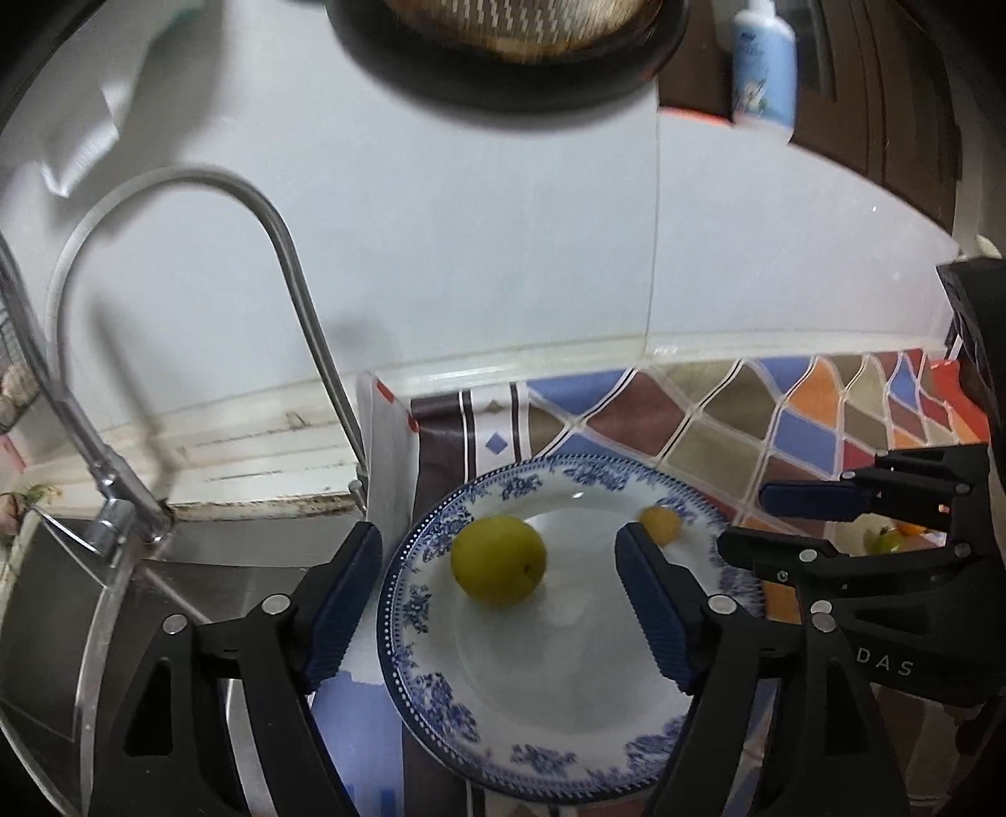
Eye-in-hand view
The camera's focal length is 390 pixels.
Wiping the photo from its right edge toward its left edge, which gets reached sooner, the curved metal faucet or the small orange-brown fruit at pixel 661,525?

the small orange-brown fruit

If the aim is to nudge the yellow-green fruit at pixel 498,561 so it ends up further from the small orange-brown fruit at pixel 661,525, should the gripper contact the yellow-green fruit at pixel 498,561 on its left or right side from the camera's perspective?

right

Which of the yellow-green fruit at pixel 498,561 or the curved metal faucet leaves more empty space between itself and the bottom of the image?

the curved metal faucet

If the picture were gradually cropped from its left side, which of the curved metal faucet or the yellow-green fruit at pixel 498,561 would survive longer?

the yellow-green fruit

